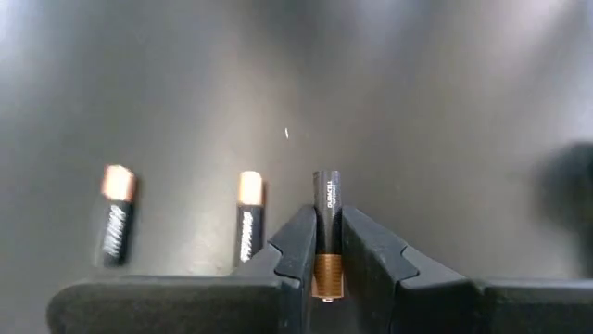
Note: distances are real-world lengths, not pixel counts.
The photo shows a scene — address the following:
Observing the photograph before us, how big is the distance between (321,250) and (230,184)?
0.059 metres

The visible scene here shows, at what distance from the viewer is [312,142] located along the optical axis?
13.8 cm

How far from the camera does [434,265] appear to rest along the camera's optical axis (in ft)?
0.211

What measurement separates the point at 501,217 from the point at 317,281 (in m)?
0.089

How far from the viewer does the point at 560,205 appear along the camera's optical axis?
0.127m

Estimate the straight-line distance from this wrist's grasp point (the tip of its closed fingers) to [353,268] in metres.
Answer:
0.028

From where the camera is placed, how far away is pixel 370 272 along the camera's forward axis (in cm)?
6.9

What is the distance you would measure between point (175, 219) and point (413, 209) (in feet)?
0.338

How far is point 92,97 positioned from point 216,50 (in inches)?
2.60

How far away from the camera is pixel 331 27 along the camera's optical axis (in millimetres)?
156

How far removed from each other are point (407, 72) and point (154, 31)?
5.27 inches

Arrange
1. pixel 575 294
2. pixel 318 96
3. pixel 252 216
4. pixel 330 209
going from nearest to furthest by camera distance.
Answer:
1. pixel 575 294
2. pixel 330 209
3. pixel 252 216
4. pixel 318 96

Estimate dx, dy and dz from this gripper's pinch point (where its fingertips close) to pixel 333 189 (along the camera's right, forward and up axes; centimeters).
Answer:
(0.1, -1.2, 1.3)

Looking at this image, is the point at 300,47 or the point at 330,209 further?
the point at 300,47

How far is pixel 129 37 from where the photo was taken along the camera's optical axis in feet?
0.519

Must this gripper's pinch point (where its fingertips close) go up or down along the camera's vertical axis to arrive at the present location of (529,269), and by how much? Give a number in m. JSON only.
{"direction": "down", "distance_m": 0.021}

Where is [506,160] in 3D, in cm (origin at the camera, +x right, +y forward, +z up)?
(9.3, 13.3, 0.5)

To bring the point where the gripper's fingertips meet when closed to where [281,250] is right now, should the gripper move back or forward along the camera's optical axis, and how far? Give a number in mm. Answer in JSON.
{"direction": "back", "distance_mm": 38}

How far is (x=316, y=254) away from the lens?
92mm

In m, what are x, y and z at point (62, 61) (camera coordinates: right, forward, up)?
(-0.124, 0.155, 0.057)

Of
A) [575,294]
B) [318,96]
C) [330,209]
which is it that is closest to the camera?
[575,294]

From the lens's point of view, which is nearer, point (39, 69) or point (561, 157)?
point (561, 157)

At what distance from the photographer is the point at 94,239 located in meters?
0.128

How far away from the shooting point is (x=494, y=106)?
14.1cm

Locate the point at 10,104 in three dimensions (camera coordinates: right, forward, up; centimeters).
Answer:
(-14.4, 14.9, 3.3)

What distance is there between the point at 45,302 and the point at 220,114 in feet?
0.349

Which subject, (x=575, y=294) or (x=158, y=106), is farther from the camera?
(x=158, y=106)
